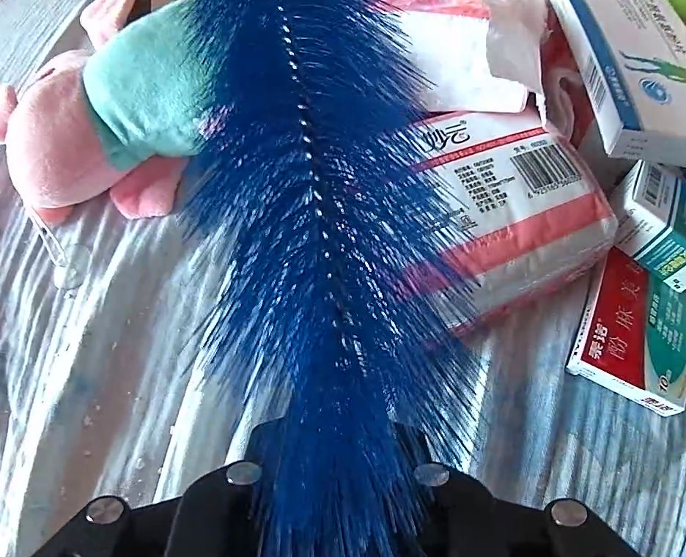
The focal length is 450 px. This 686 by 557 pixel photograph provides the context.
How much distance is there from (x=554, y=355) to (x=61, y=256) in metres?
0.28

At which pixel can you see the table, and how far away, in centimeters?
[42,363], 20.9 centimeters

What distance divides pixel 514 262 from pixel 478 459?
0.09 meters

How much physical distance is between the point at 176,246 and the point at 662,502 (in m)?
0.30

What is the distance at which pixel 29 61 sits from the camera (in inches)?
12.25

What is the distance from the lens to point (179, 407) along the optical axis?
0.20 meters

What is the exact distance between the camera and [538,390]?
0.20 meters

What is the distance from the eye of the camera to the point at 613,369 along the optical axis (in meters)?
0.18

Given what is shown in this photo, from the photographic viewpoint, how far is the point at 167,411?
200 millimetres

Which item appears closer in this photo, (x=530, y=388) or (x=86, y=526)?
(x=86, y=526)

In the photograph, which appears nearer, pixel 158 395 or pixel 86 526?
pixel 86 526

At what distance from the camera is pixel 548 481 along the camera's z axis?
185mm

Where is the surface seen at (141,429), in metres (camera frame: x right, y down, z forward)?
(-0.099, 0.074, 0.197)

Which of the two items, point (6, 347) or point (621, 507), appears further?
point (6, 347)

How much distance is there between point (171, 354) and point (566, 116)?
0.746 ft

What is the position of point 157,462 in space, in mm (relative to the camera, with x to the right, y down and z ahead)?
(-89, 89, 191)

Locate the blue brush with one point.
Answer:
[313,187]

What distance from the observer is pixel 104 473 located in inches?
7.41

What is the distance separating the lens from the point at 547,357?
0.21 metres
